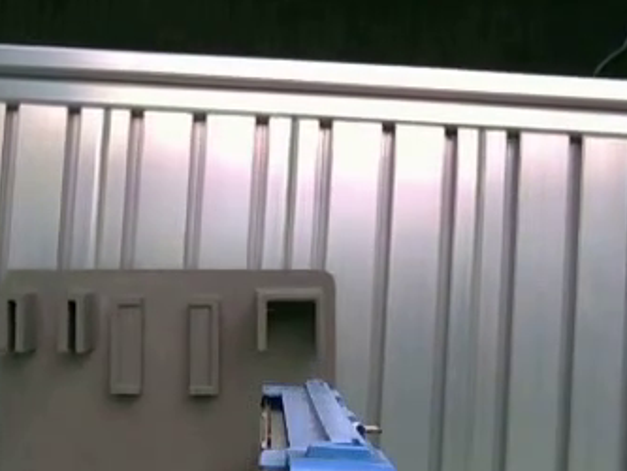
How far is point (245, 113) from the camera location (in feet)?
1.55

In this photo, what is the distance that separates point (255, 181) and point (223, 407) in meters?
0.14

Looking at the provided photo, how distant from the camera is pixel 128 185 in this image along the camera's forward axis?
1.524 ft

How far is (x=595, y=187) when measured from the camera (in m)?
0.48

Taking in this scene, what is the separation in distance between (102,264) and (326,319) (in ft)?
0.47

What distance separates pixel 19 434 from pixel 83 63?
234mm

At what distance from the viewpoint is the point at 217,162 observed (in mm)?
468

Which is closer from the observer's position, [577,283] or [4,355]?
[4,355]

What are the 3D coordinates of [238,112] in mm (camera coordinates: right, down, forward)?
(-48, -77, 471)

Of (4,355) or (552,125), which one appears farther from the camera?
(552,125)

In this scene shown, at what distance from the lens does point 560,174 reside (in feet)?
1.57

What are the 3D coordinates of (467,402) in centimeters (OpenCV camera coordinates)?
(9.6, 10.4, 46.4)

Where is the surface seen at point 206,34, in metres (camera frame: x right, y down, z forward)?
(-0.184, -0.340, 1.276)

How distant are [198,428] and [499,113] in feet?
0.89

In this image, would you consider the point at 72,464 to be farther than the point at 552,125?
No

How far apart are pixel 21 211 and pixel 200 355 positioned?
14.5 centimetres

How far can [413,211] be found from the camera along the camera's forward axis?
0.47m

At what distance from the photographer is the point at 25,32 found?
1.27m

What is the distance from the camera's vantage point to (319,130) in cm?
47.7

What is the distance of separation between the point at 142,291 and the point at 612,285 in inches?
11.56

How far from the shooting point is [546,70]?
4.255 ft
